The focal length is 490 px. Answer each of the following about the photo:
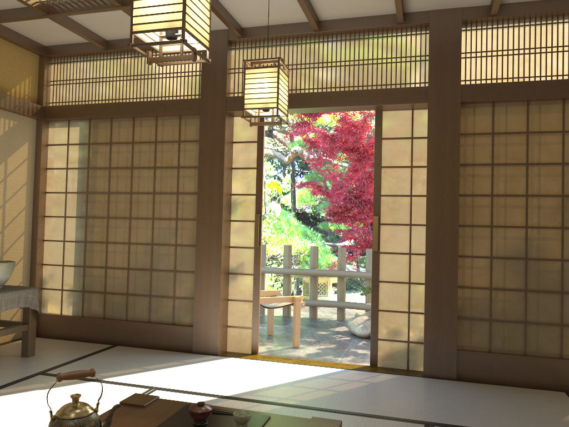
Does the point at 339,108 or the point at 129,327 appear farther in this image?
the point at 129,327

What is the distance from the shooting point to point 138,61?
4909 mm

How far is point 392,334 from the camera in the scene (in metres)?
4.25

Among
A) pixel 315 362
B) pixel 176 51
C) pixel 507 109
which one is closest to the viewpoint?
pixel 176 51

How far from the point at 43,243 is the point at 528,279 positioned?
461 cm

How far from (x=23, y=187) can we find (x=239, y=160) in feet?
7.31

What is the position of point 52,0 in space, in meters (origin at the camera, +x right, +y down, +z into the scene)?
(-1.87, -1.72, 3.98)

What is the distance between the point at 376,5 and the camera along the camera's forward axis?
401 cm

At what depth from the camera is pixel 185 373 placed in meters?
3.87

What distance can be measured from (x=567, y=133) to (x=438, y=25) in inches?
52.3

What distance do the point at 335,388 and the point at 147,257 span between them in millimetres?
2250

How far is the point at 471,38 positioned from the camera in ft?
13.3

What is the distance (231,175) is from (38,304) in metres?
2.04

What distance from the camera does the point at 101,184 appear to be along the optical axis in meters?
4.97

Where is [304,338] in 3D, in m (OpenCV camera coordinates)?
(0.23, 1.45, 5.71)

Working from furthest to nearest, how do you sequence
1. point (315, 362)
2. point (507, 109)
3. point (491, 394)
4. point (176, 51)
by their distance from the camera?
1. point (315, 362)
2. point (507, 109)
3. point (491, 394)
4. point (176, 51)

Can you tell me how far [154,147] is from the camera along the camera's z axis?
4.83 metres

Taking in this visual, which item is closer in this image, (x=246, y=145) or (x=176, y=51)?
(x=176, y=51)

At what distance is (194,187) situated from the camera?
15.4ft

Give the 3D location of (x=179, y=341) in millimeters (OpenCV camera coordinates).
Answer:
(-983, 1196, 4623)

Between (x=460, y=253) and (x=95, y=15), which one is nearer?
(x=460, y=253)

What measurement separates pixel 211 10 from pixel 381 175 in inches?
77.7

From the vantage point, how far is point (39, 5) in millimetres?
4049
